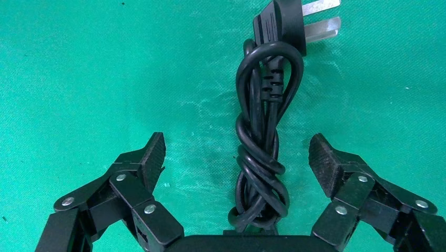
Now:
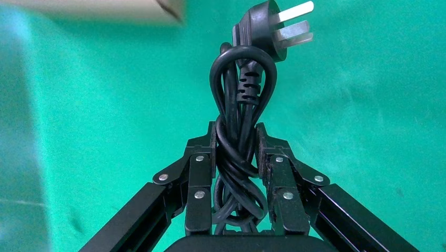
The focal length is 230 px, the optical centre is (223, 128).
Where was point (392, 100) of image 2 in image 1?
[366, 37]
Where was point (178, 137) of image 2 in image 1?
[57, 93]
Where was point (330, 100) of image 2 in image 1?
hidden
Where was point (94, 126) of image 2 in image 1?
out of view
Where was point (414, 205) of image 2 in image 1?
hidden
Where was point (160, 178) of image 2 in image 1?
on the gripper
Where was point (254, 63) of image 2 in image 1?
moved
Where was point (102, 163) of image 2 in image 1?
out of view
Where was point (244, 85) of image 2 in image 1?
moved
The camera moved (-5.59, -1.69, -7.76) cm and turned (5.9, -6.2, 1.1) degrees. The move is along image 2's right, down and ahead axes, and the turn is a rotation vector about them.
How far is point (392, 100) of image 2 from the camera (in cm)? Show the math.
Same point in image 1: (366, 37)
Lens distortion: small
Without the rotation = (366, 37) rotated by (-5.9, 6.2, -1.1) degrees = (395, 55)
Disparity in y = 55 - 100 = -45 px
Pixels from centre = 55 - 128 = -73 px
Depth = (focal length · move down - pixels from centre · move ahead) / disparity = (230 · (-1.69) - (-73) · (-7.76)) / (-45) = (-388.7 - 566.48) / (-45) = -955.18 / (-45) = 21.2 cm
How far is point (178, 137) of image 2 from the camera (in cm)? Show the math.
Same point in image 1: (57, 93)
Lens distortion: small
Without the rotation = (57, 93) rotated by (-5.9, 6.2, -1.1) degrees = (93, 121)
Disparity in x = 93 - 178 = -85 px
Pixels from centre = 93 - 223 = -130 px
Depth = (focal length · move right - pixels from centre · move ahead) / disparity = (230 · (-5.59) - (-130) · (-7.76)) / (-85) = (-1285.7 - 1008.8) / (-85) = -2294.5 / (-85) = 27.0 cm
